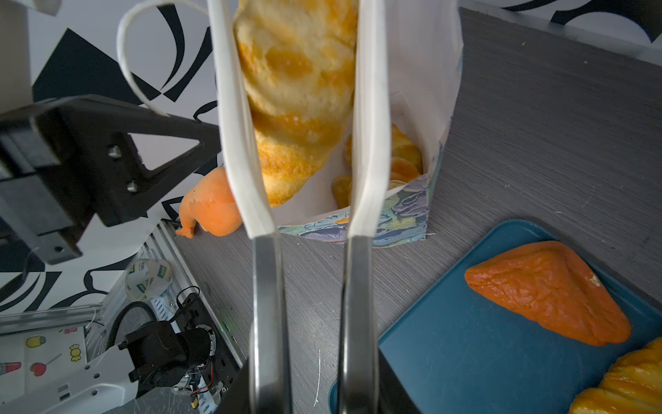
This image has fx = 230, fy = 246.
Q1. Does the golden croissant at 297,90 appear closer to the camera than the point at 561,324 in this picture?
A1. yes

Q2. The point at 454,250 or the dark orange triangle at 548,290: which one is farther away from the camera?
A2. the point at 454,250

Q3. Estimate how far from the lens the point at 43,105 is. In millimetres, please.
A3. about 115 millimetres

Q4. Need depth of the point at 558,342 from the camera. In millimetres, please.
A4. about 273 millimetres

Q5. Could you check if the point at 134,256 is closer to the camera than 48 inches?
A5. yes

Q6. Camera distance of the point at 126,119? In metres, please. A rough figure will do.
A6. about 0.13 metres

